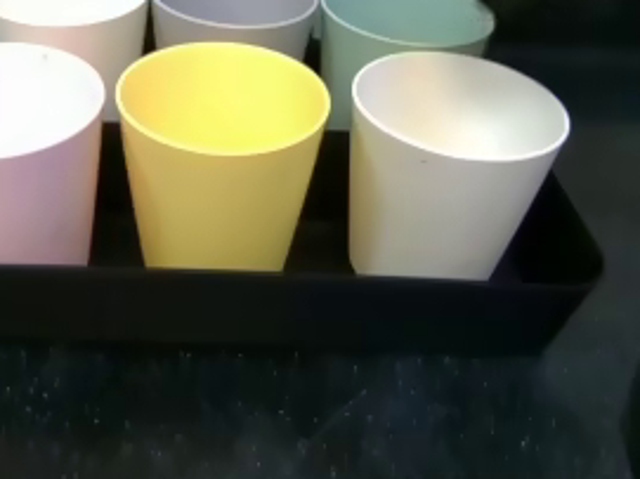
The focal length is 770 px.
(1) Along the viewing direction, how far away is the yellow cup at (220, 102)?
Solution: 31.9 cm
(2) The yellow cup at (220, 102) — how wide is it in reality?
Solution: 6.6 cm
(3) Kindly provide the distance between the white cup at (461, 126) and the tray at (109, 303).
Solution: 15.7 cm
